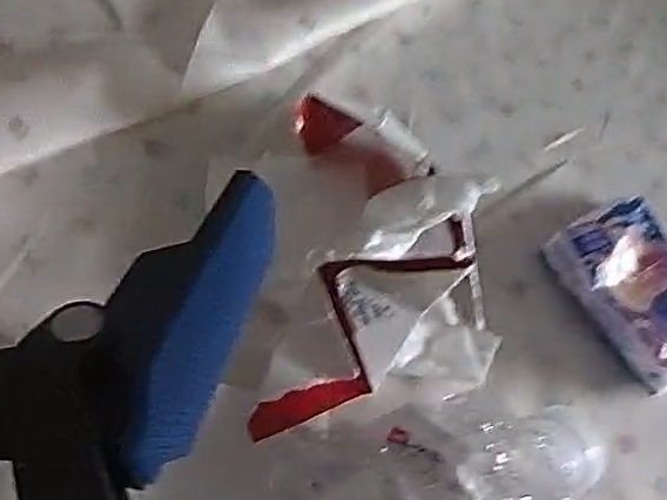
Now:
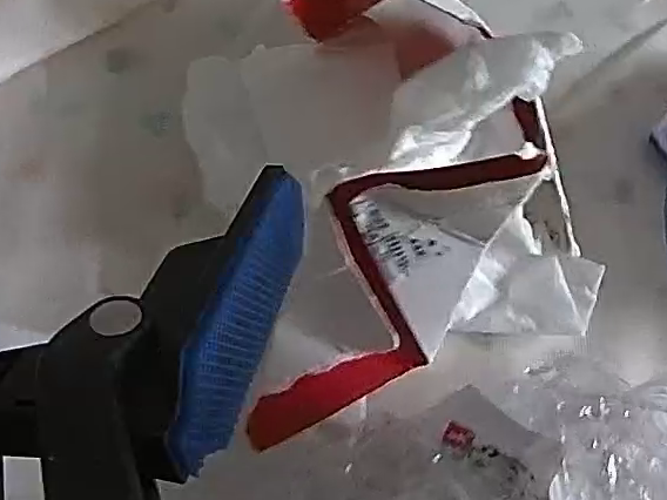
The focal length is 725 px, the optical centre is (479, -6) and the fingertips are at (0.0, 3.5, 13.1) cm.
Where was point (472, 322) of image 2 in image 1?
[404, 368]
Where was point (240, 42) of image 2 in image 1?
[248, 147]
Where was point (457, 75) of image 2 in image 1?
[412, 196]
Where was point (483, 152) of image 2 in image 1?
[425, 251]
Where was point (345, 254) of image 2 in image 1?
[329, 310]
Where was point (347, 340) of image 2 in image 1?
[323, 369]
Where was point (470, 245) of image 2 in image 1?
[411, 313]
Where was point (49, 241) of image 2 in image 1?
[96, 278]
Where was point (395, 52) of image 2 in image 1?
[365, 172]
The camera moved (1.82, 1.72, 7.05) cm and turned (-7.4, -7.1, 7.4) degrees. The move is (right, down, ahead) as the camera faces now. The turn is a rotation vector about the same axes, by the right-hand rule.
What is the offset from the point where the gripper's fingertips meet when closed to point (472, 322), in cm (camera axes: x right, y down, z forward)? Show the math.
In image 1: (404, 368)
Lens distortion: too large to triangulate
Depth ≈ 15.3 cm
Right of the camera ≈ -0.2 cm
Down from the camera ≈ 7.5 cm
From the fingertips = (right, down, depth) − fingertips = (-0.2, 7.5, 15.3) − (0.0, 3.5, 13.1) = (-0.2, 4.0, 2.2) cm
Between the fingers? no
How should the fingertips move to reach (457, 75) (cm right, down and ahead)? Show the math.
In image 1: (412, 196)
Lens distortion: small
Corrected for the turn = (412, 196) rotated by (7.4, 7.1, -7.4) degrees = (522, 99)
Parallax in x = 522 − 457 = 65 px
Pixels from centre = 522 − 479 = 43 px
Depth = (focal length × move right − pixels from centre × move ahead) / parallax = (725 × 1.82 − 43 × 7.05) / 65 = (1319.5 − 303.15) / 65 = 1016.35 / 65 = 15.6 cm
Right of the camera = (x − centre x) × depth / focal length = (457 − 479) × 15.6 / 725 = -0.5 cm
Down from the camera = (y − centre y) × depth / focal length = (75 − (-6)) × 15.6 / 725 = 1.7 cm
From the fingertips = (right, down, depth) − fingertips = (-0.5, 1.7, 15.6) − (0.0, 3.5, 13.1) = (-0.5, -1.8, 2.5) cm
Between the fingers? no
